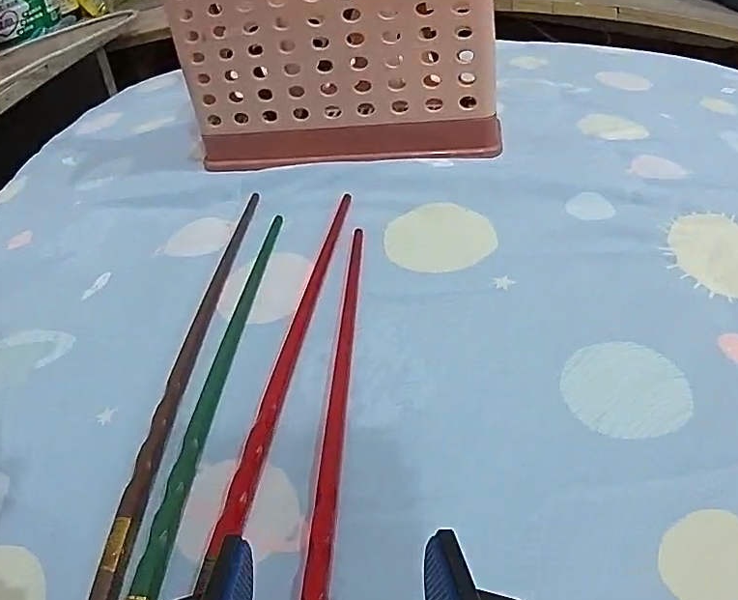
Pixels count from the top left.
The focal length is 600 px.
Give me the depth of pixel column 689, row 85. Report lengths in centimetres. -> 43.6 cm
how far past pixel column 515, row 238 is pixel column 19, row 265, depth-wise
Report lengths in centimetres. -> 4.9 cm
If I'm looking through this camera, how far away is pixel column 51, row 147 in centimetres? -> 47.9 cm
